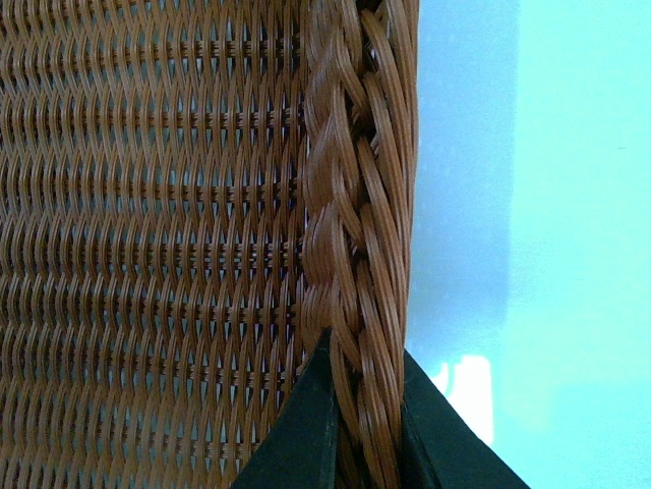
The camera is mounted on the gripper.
deeper object, point (x=42, y=17) vs point (x=607, y=417): point (x=42, y=17)
point (x=200, y=413) depth from viewpoint: 14 centimetres
greater camera distance (point (x=380, y=467), point (x=217, y=300)): point (x=217, y=300)
est. distance point (x=217, y=300) to point (x=42, y=17): 14 centimetres
distance camera to point (x=169, y=302): 15 centimetres
distance camera to point (x=473, y=37): 15 centimetres
